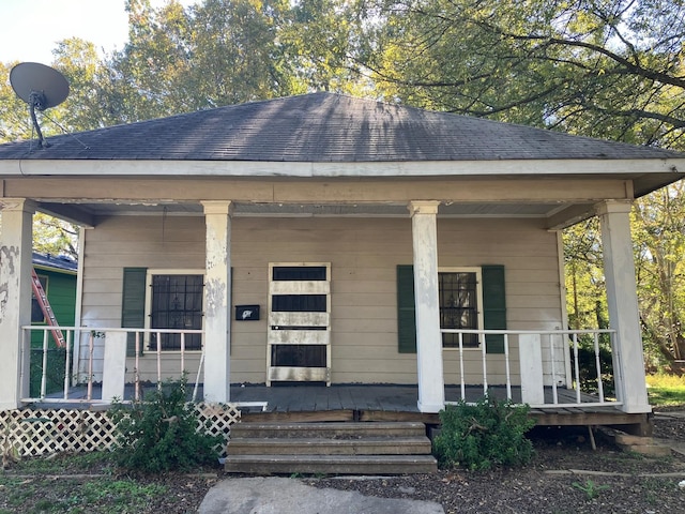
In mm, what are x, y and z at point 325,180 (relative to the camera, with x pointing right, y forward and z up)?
(-176, 4629, 814)

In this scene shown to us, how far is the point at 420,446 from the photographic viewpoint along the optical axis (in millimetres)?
4094

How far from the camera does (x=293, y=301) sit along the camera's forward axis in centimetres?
623

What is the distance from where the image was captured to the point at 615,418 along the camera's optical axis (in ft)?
14.9

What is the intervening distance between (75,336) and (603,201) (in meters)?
6.80

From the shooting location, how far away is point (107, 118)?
16922 mm

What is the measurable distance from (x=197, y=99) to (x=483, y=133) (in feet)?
43.7

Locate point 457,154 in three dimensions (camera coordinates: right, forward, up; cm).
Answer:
(117, 442, 104)

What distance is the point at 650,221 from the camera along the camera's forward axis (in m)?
13.0

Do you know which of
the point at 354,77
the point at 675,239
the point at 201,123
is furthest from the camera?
the point at 354,77

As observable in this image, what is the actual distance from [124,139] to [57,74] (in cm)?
91

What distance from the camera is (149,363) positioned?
6.22 meters

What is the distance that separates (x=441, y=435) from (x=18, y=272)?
4.63 metres

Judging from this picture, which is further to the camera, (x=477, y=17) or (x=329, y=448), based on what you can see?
(x=477, y=17)

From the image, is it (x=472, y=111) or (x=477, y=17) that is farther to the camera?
(x=472, y=111)

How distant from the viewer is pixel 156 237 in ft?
20.9

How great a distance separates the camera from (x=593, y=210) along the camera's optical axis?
16.8 ft

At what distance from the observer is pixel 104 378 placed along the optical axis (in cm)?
444

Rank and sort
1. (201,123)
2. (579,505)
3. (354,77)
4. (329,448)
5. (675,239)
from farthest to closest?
(354,77)
(675,239)
(201,123)
(329,448)
(579,505)

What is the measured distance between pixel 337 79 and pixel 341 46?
4.01 m

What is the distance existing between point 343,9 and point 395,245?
8802 millimetres

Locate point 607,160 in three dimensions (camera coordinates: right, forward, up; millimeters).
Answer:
(2592, 4258, 948)

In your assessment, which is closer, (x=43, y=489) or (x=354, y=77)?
(x=43, y=489)
